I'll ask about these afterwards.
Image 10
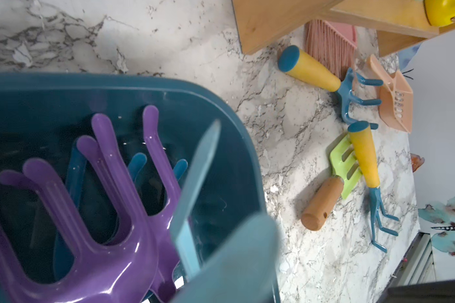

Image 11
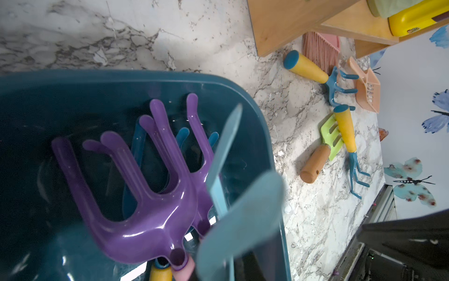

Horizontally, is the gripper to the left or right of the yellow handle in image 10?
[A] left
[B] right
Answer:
A
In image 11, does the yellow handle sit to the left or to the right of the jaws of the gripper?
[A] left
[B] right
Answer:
B
